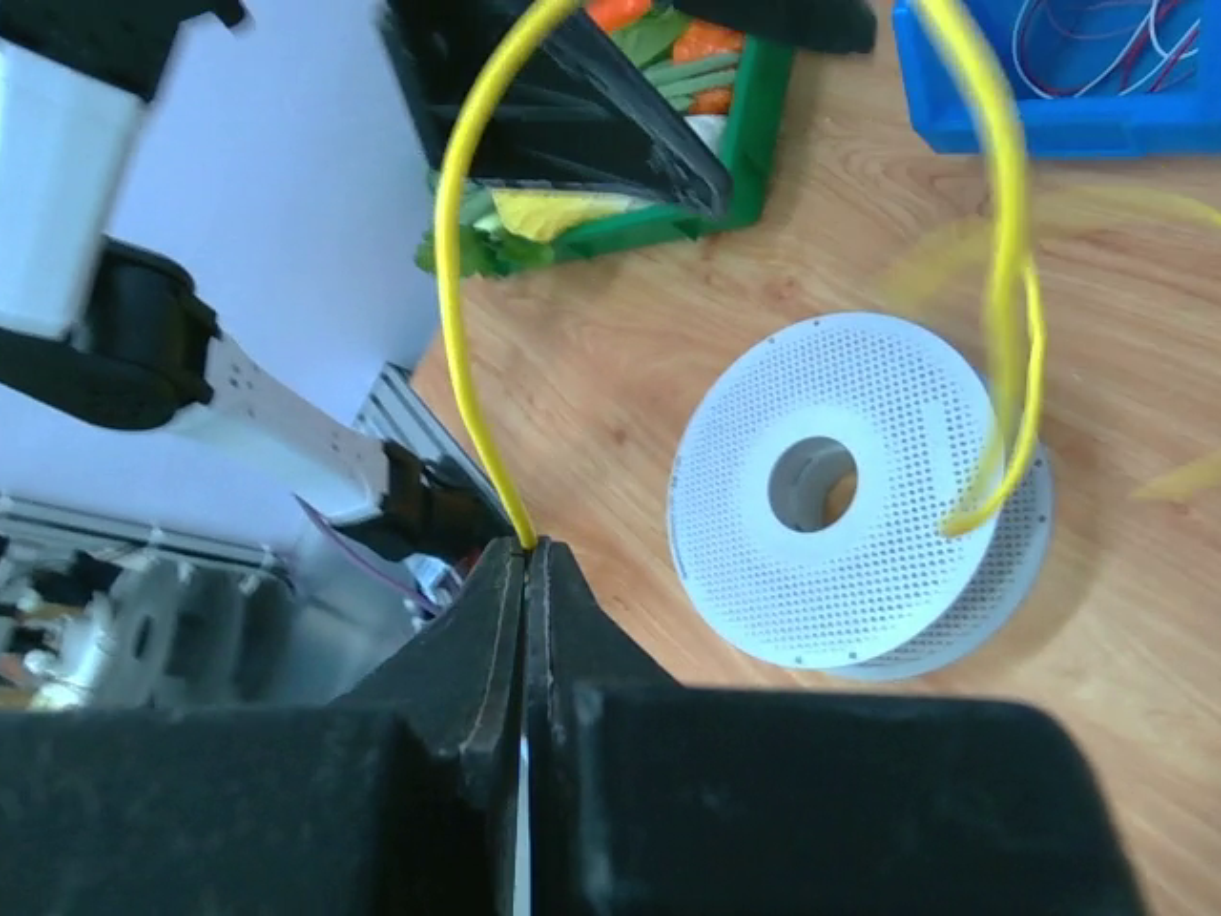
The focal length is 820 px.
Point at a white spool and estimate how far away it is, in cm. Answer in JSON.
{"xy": [865, 596], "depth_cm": 40.9}
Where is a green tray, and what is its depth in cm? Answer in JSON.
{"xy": [594, 237], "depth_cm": 67.4}
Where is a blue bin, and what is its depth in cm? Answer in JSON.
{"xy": [1162, 123], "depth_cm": 37.5}
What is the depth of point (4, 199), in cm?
35.0
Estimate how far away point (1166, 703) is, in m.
0.362
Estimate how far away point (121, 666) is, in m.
0.984
